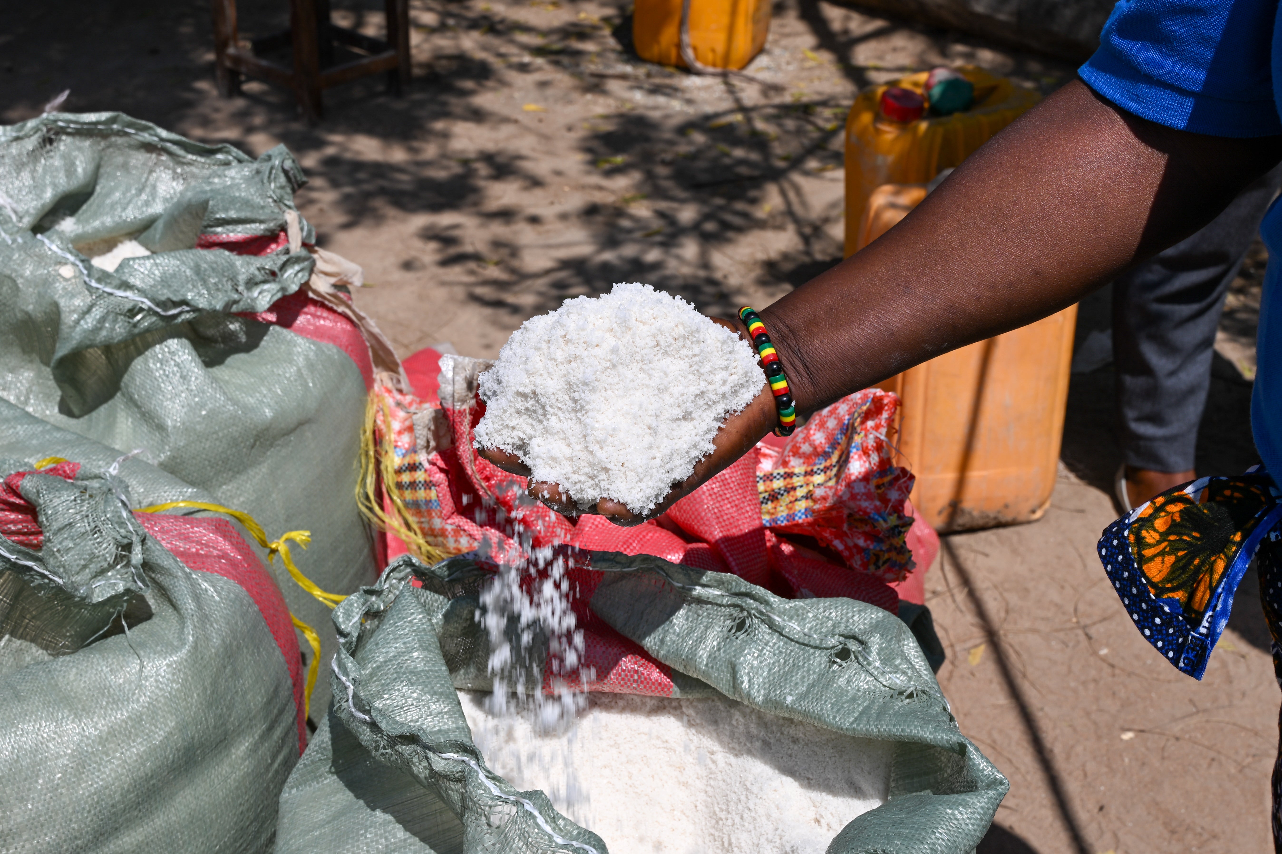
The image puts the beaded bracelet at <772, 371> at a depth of 80.8 centimetres.
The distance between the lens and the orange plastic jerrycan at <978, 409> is 137.0 centimetres.
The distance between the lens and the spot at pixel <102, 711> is 83.2 centimetres.
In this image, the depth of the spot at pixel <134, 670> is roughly 84.4 centimetres.
